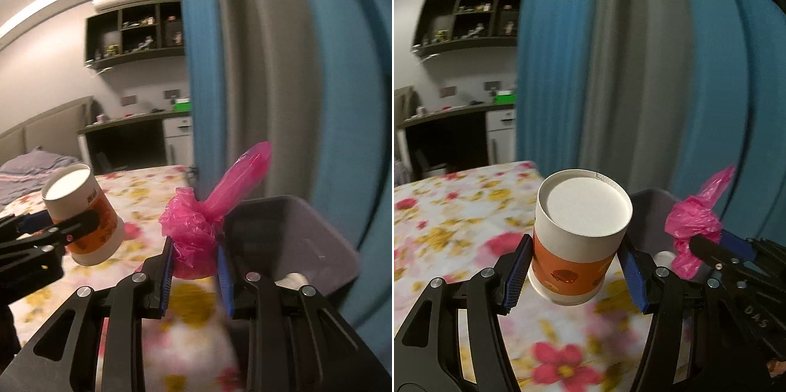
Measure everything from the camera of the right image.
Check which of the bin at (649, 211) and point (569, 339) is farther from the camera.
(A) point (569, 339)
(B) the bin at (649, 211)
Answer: (B) the bin at (649, 211)
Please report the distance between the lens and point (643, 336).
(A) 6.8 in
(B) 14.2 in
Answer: (A) 6.8 in
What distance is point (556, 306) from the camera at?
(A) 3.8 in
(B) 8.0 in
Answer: (B) 8.0 in
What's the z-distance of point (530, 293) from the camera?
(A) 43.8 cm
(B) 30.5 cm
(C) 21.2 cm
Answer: (C) 21.2 cm
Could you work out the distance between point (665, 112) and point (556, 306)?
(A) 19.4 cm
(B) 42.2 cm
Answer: (B) 42.2 cm
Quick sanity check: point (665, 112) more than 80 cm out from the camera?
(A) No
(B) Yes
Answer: (A) No
